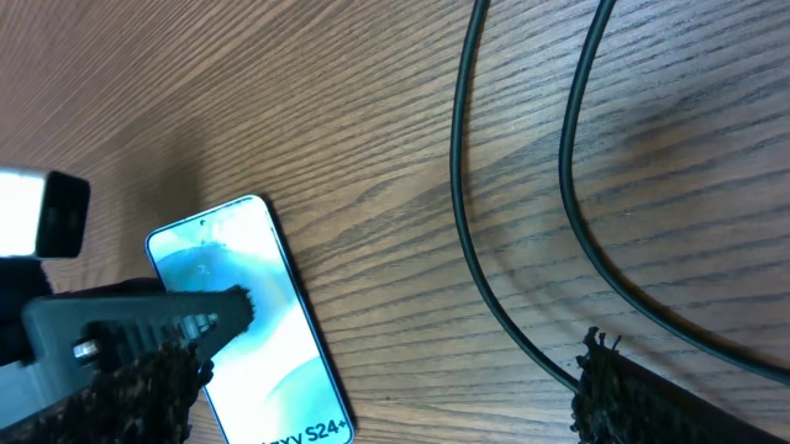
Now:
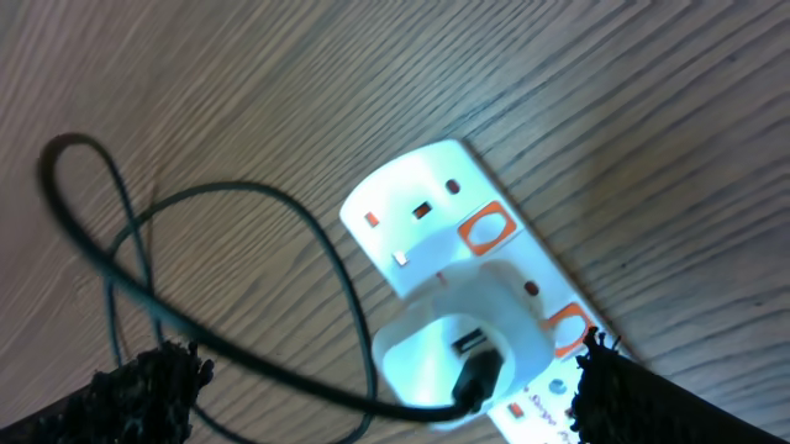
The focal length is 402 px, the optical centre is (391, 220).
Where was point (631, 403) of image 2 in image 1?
on the gripper
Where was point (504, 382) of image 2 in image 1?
out of view
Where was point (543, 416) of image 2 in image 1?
out of view
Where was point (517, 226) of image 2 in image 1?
out of view
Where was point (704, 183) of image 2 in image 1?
out of view
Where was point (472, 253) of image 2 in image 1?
out of view
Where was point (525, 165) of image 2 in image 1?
out of view
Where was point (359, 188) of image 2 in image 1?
out of view
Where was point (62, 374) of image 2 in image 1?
[295, 126]
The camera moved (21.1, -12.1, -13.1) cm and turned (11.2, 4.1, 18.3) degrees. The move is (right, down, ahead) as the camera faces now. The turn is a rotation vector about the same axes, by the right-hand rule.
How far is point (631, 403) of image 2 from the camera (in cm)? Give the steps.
Same point in image 1: it moves with the camera, so can't triangulate
Depth: about 7.6 cm
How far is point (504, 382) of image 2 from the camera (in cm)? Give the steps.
Same point in image 1: out of view, so can't triangulate
Depth: about 14.4 cm
